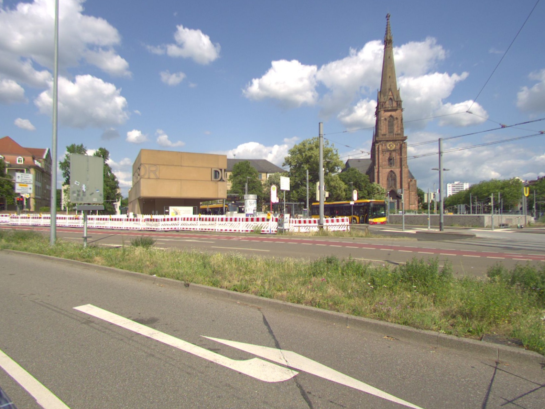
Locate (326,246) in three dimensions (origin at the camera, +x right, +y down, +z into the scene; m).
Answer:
(2.24, 1.73, 14.72)

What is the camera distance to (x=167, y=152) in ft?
114

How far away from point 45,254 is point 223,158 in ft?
92.4

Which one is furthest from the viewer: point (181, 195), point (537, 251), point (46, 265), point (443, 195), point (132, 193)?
point (132, 193)

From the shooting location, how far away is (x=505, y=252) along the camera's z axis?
43.6 feet

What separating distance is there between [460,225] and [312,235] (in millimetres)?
27641

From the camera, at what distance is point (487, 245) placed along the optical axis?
53.8 feet

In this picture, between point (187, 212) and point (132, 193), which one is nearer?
point (187, 212)

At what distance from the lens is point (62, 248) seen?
11.3m

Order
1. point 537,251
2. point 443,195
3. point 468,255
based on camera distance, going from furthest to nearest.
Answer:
1. point 443,195
2. point 537,251
3. point 468,255

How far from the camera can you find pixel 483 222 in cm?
3797

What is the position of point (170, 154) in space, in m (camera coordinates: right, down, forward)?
(-10.60, -5.01, 34.84)

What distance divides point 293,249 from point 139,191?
1000 inches

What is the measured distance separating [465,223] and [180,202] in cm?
3217

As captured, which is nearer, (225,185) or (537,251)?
(537,251)

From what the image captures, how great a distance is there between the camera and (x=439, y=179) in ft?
91.4

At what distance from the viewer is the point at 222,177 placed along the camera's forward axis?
3731cm

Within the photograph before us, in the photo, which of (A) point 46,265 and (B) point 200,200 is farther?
(B) point 200,200

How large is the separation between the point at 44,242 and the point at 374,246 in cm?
1320

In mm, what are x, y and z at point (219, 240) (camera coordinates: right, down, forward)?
(-2816, 1823, 17811)

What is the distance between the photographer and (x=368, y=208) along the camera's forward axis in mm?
38754

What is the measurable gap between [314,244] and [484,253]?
6.28 m

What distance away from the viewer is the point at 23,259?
980 cm
